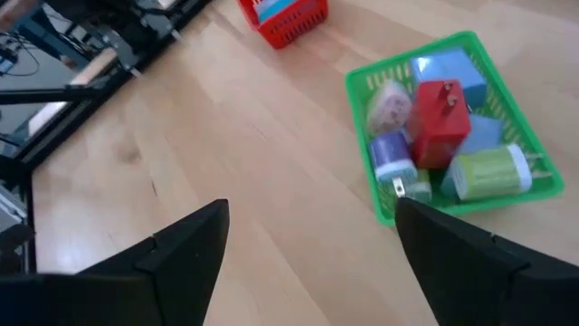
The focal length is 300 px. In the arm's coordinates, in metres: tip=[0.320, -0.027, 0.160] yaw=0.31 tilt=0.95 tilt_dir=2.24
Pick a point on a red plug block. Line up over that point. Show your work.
Red plug block: at (441, 110)
Going straight down, the gripper lands at: (390, 273)
Offset right in the image ≈ 0.061 m
Offset up in the image ≈ 0.088 m
Image right, in the arm's axes = (cos(yaw), sin(yaw)) = (cos(0.31), sin(0.31)) = (0.952, 0.305)
Image up, in the arm's axes = (-sin(yaw), cos(yaw)) = (-0.305, 0.952)
Move = offset right × image right + offset up × image up = 0.061 × (0.952, 0.305) + 0.088 × (-0.305, 0.952) = (0.031, 0.102) m
Target = tip + move = (0.320, -0.027) + (0.031, 0.102) = (0.351, 0.075) m
Distance to move = √(0.031² + 0.102²) = 0.107 m
Lined up before moving (within 0.02 m)? 0.107 ≥ 0.02, so no
